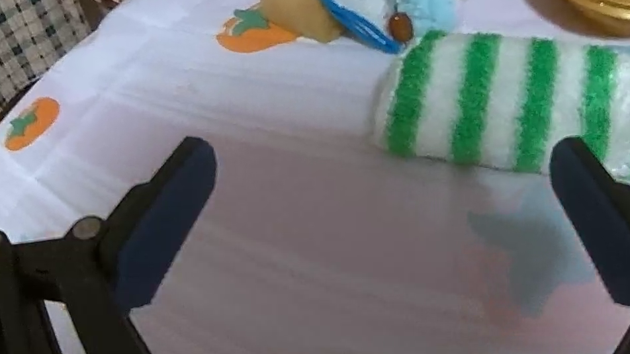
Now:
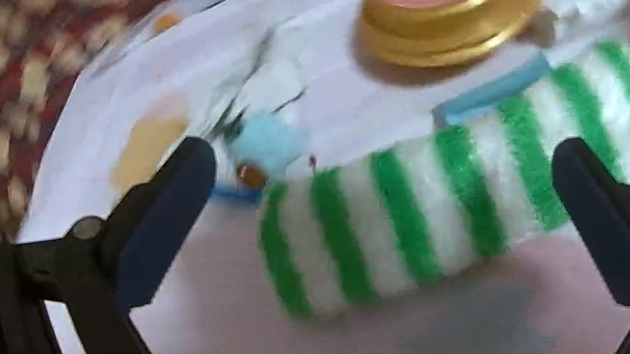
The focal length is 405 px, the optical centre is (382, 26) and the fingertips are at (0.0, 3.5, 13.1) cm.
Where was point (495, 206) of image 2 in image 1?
[609, 127]
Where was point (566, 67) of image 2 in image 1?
out of view
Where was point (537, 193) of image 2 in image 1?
out of view
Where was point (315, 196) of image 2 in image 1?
[471, 47]
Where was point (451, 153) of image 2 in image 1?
[596, 65]
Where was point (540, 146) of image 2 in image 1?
out of view
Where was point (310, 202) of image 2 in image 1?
[465, 50]
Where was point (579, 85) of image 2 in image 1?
out of view
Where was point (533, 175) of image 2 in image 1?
out of view
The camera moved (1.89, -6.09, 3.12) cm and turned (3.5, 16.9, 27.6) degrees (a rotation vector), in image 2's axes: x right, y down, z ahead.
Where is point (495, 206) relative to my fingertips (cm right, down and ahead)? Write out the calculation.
Match in image 1: (609, 127)
Lens distortion: too large to triangulate
Estimated depth ≈ 15.1 cm
Right of the camera ≈ 4.7 cm
Down from the camera ≈ 7.4 cm
Offset = (right, down, depth) − fingertips = (4.7, 7.4, 15.1) − (0.0, 3.5, 13.1) = (4.7, 3.9, 2.0) cm
Would the fingertips close on that exact spot? no
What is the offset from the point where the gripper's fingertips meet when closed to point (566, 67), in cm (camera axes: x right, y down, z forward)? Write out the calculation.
Match in image 1: out of view, so can't triangulate
Estimated depth ≈ 17.5 cm
Right of the camera ≈ 8.6 cm
Down from the camera ≈ 1.9 cm
Offset = (right, down, depth) − fingertips = (8.6, 1.9, 17.5) − (0.0, 3.5, 13.1) = (8.6, -1.6, 4.4) cm
Would the fingertips close on that exact spot? no
